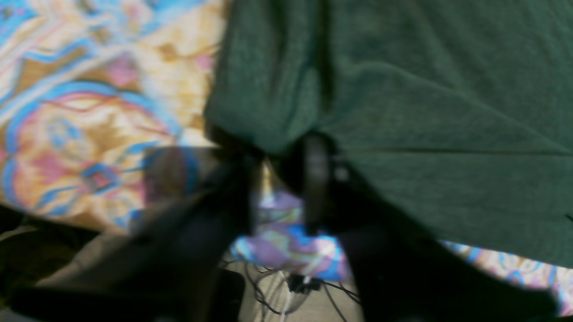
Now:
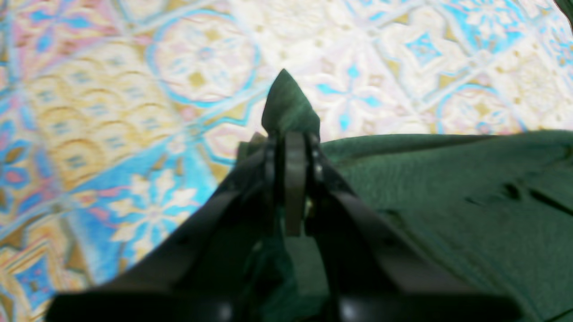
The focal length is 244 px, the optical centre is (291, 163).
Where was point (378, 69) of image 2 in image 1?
out of view
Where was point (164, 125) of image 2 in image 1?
out of view
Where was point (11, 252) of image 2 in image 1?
out of view
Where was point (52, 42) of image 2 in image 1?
out of view
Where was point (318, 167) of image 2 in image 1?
on the gripper
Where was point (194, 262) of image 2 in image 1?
on the gripper
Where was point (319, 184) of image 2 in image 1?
on the gripper
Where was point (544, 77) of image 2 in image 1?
out of view
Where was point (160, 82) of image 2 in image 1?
out of view
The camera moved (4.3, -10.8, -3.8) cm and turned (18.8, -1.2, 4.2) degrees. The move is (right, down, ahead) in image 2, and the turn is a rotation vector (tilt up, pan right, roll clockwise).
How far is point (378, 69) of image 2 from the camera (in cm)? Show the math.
Same point in image 1: out of view, so can't triangulate
Estimated depth ≈ 21.7 cm
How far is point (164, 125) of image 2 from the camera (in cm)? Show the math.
Same point in image 1: out of view, so can't triangulate
Estimated depth ≈ 18.7 cm
